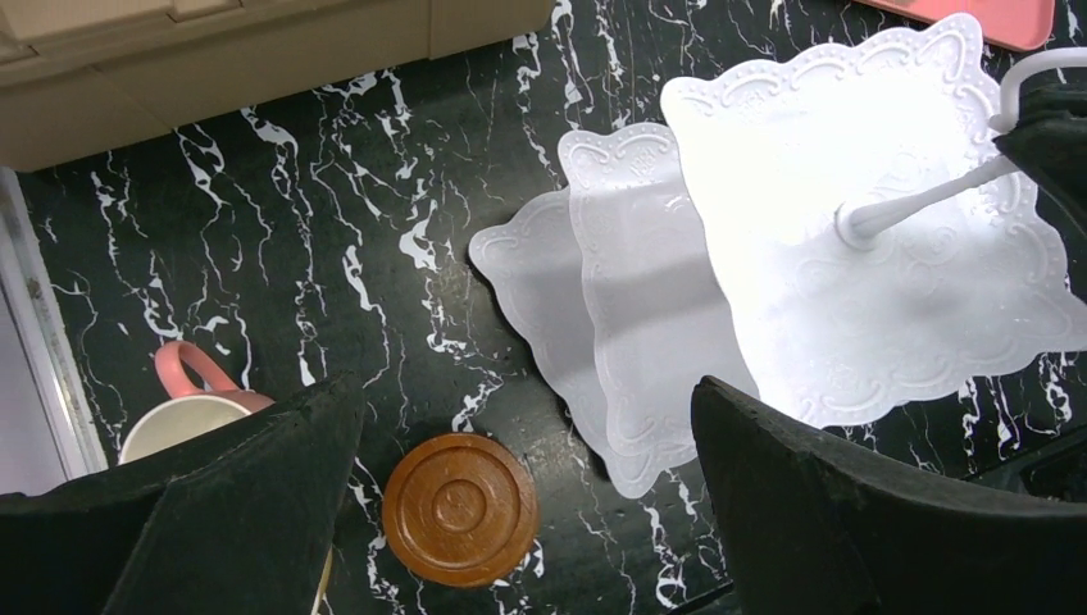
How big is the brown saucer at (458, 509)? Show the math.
Real size ≈ 11.8 cm
Edge pixels: (405, 456), (514, 565)
Size in pixels = √((514 − 405)² + (565 − 456)²) = 154 px
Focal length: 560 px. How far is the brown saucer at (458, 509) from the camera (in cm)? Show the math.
Depth = focal length × real size / size in pixels = 560 × 11.8 / 154 = 42.9 cm
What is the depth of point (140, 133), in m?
0.391
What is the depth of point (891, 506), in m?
0.066
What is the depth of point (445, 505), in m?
0.407
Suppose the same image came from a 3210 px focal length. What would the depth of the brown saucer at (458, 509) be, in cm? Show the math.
Depth = focal length × real size / size in pixels = 3210 × 11.8 / 154 = 246.0 cm
